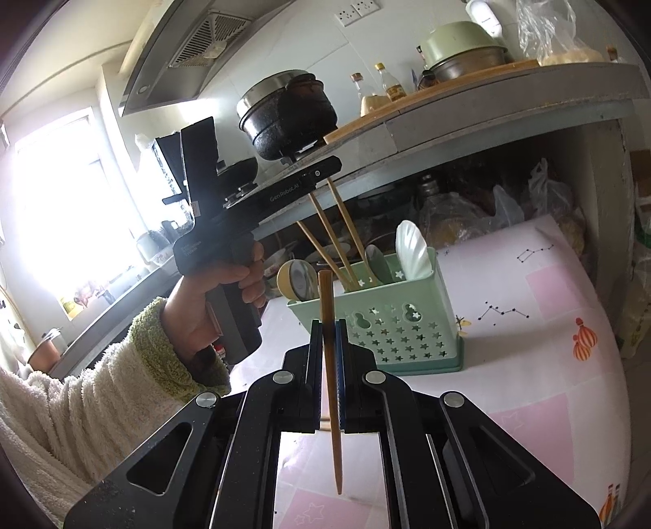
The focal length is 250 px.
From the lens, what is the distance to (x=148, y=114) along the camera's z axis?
47.34 inches

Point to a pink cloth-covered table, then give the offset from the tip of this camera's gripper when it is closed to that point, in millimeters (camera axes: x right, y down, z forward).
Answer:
(529, 326), offset (241, 36, 102)

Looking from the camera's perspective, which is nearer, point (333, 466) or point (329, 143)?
point (333, 466)

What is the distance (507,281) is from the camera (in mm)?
311

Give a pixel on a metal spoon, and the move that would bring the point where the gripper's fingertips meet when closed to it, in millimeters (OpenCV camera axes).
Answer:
(376, 261), offset (46, -43, 134)

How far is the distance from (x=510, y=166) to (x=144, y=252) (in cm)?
190.4

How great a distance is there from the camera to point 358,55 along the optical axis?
0.696m

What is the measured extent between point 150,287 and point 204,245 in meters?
1.119

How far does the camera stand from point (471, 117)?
28.6cm

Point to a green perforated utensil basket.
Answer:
[391,326]

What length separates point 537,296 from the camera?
253 mm

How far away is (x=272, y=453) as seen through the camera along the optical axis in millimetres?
48

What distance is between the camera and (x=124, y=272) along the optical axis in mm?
1247

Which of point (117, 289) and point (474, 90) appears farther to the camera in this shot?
point (117, 289)

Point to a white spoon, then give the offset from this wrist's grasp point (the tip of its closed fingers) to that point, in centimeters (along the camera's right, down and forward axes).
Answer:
(411, 248), offset (7.3, -5.4, 9.6)

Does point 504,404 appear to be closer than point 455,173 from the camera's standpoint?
Yes

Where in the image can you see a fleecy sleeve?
(102,387)

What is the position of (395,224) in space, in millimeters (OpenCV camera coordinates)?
(222, -153, 862)

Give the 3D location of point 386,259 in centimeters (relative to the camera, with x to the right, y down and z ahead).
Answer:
(6.1, -0.9, 28.0)

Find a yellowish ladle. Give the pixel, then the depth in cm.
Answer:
[295,281], 32.9 cm

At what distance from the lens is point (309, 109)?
56.3 cm

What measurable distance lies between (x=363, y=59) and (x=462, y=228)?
0.748 metres

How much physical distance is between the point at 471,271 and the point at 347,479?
367mm
